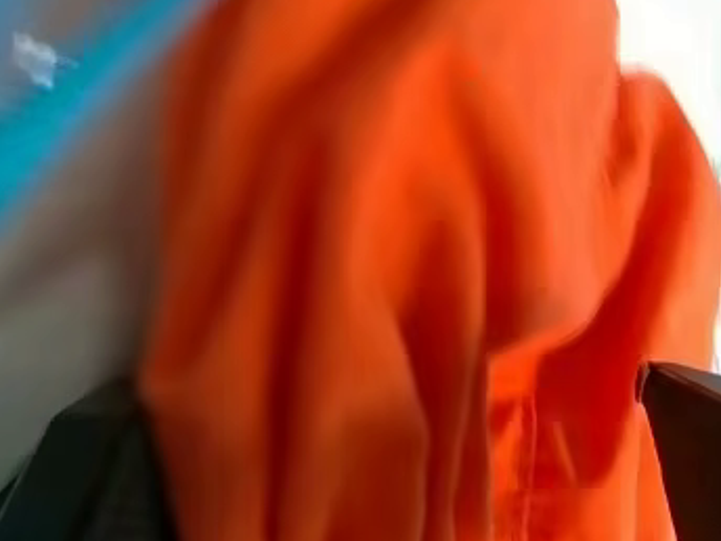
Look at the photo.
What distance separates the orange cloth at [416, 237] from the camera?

~89 mm.

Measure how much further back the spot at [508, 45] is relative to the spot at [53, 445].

~24 mm.

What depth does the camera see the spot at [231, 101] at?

~81 mm.

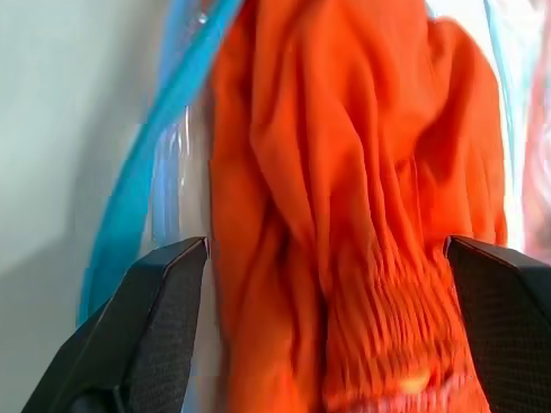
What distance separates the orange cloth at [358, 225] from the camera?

~116 mm.

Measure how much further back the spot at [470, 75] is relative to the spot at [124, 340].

~94 mm.

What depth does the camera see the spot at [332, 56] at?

~120 mm.

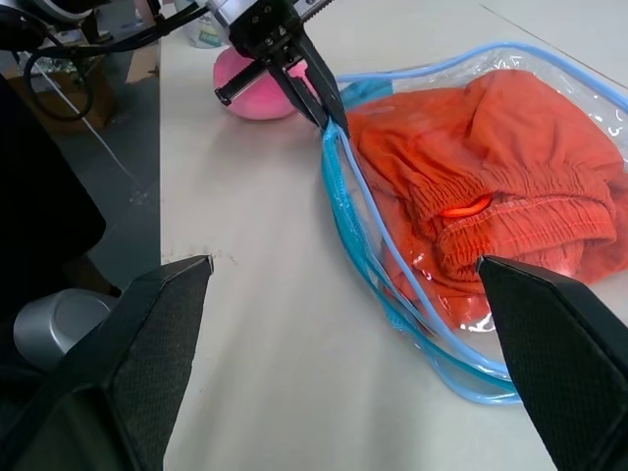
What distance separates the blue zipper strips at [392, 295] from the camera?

~208 mm.

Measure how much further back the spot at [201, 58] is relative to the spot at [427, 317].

~275 mm.

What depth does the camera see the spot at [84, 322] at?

~387 mm.

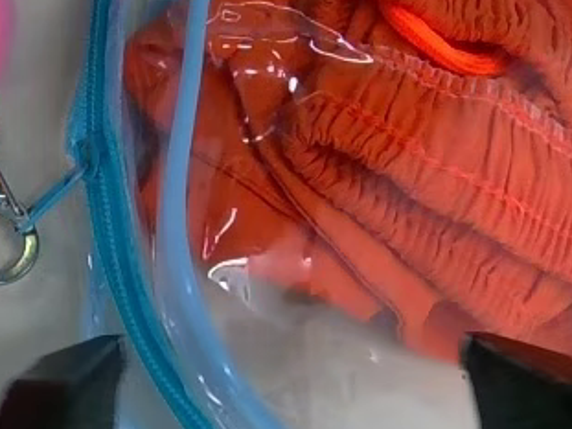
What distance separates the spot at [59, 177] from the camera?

~135 mm.

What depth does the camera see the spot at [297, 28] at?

~144 mm.

